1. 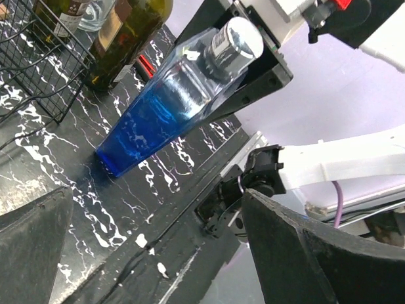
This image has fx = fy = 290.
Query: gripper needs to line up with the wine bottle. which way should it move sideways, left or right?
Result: left
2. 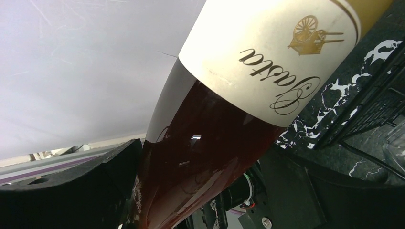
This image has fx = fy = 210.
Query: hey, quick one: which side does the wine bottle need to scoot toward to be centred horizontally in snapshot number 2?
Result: left
